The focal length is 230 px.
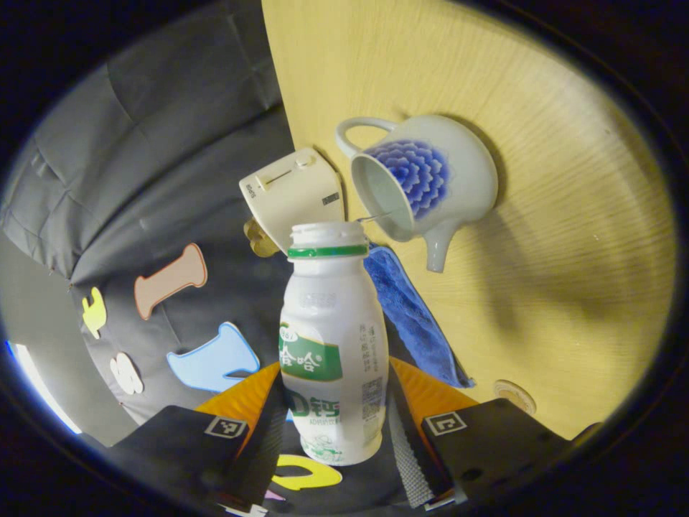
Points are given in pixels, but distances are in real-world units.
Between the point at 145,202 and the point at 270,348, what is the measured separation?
0.763 metres

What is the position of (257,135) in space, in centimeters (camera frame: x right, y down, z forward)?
(-29.1, -48.5, 64.3)

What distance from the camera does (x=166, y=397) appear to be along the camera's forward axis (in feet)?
1.502

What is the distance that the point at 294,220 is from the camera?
1.377ft

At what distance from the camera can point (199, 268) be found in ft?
1.888

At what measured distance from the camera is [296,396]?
9.6 centimetres

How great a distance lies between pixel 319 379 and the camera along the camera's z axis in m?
0.090

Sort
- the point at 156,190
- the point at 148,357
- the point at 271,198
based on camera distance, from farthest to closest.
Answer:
the point at 156,190, the point at 148,357, the point at 271,198

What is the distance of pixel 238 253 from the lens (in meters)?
0.587

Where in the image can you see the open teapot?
[426,183]

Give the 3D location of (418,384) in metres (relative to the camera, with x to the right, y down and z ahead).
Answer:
(0.041, 0.076, 0.101)

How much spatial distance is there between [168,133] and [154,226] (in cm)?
37.9

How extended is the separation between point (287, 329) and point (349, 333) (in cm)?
2.9

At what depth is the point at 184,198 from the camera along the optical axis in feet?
2.019

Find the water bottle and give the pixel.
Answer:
(332,345)

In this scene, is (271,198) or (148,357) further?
(148,357)

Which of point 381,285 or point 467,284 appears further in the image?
point 381,285

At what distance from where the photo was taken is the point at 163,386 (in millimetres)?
465

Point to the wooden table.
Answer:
(587,251)

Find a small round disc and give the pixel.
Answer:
[514, 395]

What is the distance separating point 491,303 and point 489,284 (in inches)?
1.00
